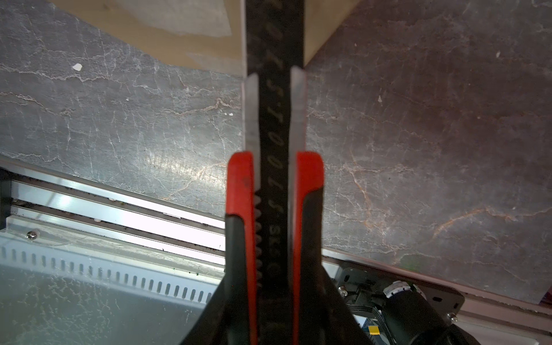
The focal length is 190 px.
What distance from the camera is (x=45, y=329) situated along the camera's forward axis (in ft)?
0.868

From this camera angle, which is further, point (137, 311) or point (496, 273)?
point (496, 273)

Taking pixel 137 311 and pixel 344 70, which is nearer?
pixel 344 70

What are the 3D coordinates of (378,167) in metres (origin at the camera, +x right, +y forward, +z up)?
(0.132, 0.242, 0.000)

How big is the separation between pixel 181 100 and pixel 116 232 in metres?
0.175

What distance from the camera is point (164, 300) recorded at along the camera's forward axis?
10.45 inches

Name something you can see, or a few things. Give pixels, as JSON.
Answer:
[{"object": "utility knife", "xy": [273, 120]}]

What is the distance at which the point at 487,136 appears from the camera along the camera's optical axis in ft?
0.790

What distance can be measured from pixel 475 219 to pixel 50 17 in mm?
540

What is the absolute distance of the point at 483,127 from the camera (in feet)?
0.780

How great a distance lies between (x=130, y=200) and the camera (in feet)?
0.765

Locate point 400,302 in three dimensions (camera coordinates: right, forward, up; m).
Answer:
(0.150, 0.228, -0.148)

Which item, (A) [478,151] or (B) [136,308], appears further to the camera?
(B) [136,308]

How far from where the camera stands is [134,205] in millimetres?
235

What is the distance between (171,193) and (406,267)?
0.343m

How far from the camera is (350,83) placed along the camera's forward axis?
0.217 m

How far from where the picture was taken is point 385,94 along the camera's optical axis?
0.222 metres

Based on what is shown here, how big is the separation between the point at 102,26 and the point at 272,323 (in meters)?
0.275
